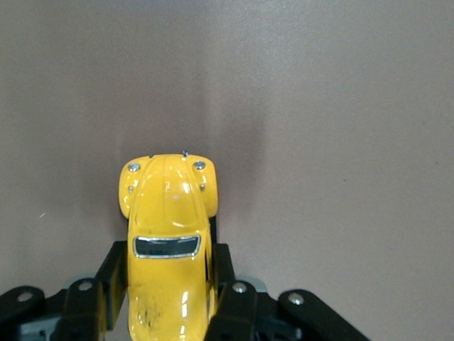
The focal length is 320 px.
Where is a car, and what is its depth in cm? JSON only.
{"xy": [169, 251], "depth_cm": 13.2}
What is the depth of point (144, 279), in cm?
13.1
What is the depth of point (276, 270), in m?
0.17
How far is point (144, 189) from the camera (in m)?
0.14
